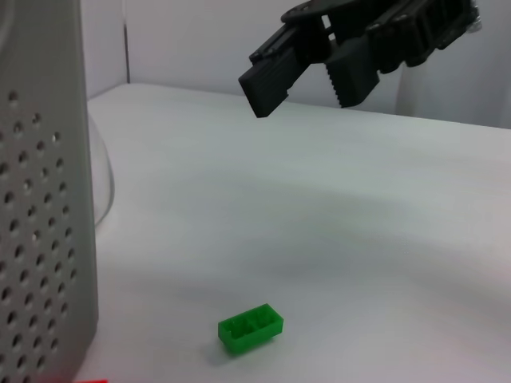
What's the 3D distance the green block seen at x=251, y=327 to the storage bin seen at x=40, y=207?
about 5.0 in

